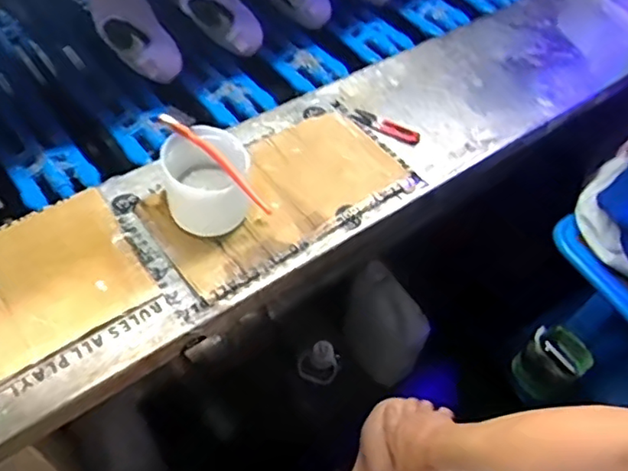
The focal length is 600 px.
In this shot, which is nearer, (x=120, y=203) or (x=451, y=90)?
(x=120, y=203)

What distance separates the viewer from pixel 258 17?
38.24 inches

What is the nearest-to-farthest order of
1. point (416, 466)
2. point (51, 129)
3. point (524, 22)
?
point (416, 466) < point (51, 129) < point (524, 22)

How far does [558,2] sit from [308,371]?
814 millimetres

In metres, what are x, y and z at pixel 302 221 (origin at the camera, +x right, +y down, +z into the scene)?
(-0.014, -0.017, 0.715)

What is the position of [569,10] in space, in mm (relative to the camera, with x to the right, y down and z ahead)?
(467, -412, 1102)

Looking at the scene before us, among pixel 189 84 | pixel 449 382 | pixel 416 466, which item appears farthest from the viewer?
pixel 449 382

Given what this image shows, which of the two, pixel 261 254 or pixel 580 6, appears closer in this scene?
pixel 261 254

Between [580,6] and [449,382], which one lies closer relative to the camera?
[580,6]

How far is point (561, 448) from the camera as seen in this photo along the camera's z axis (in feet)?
1.685

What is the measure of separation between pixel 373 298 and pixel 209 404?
40.8 cm

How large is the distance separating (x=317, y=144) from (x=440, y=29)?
40.7 cm

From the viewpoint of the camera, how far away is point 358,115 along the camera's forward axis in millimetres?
841

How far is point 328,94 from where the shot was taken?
861 millimetres

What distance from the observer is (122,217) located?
705 mm

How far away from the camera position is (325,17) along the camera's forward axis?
99.3 cm

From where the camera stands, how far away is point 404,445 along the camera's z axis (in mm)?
694

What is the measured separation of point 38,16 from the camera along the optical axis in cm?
97.6

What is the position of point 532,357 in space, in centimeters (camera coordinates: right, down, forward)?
(38.3, 21.4, 105.9)

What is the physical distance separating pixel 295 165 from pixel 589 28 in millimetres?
689

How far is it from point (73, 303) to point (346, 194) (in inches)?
13.48

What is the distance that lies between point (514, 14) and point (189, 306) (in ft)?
2.545

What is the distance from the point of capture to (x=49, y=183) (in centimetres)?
76.6
